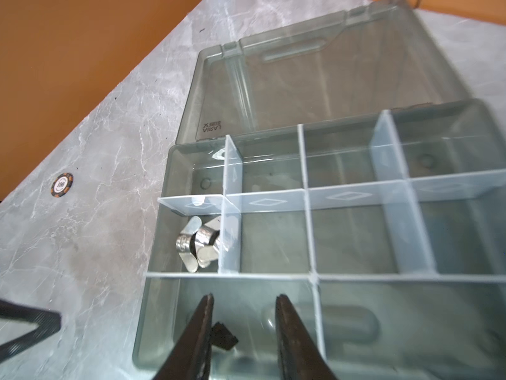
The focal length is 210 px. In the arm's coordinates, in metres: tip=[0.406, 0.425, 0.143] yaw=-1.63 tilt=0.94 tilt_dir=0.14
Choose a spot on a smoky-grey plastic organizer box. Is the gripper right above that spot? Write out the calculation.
Smoky-grey plastic organizer box: pixel (387, 214)
Going straight down, the gripper lands at: (277, 298)
Offset right in the image ≈ 0.108 m
Offset up in the image ≈ 0.065 m
Image right, in the arm's axes = (cos(yaw), sin(yaw)) = (cos(-1.63), sin(-1.63)) = (-0.059, -0.998)
Image up, in the arm's axes = (-sin(yaw), cos(yaw)) = (0.998, -0.059)
Move = offset right * image right + offset up * image up = 0.108 * (-0.059, -0.998) + 0.065 * (0.998, -0.059) = (0.058, -0.112) m
Target = tip + move = (0.406, 0.425) + (0.058, -0.112) = (0.464, 0.313) m
Distance to move = sqrt(0.058^2 + (-0.112)^2) = 0.126 m
Lined up (within 0.02 m)? 0.126 >= 0.02, so no
